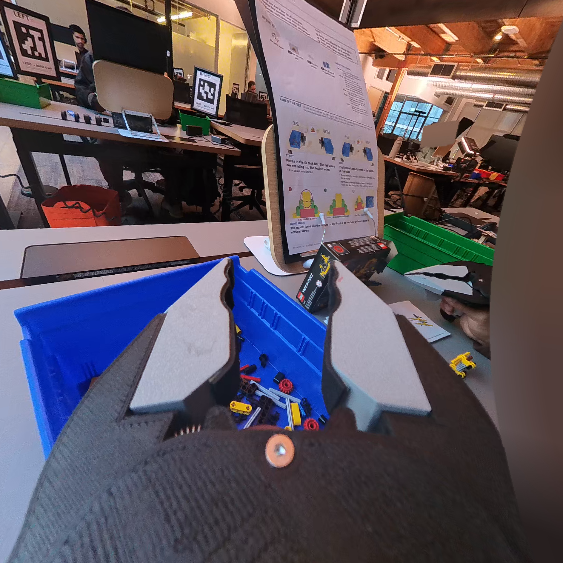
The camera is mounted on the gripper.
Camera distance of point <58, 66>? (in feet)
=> 5.2 ft
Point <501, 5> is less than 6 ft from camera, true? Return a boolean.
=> False
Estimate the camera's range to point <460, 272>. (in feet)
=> 1.4 ft
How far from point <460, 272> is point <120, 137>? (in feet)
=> 5.0 ft
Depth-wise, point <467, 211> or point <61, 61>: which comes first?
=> Point <467, 211>
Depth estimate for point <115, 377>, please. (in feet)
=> 0.2 ft
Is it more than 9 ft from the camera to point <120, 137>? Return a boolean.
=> False
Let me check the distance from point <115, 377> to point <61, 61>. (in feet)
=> 11.7 ft
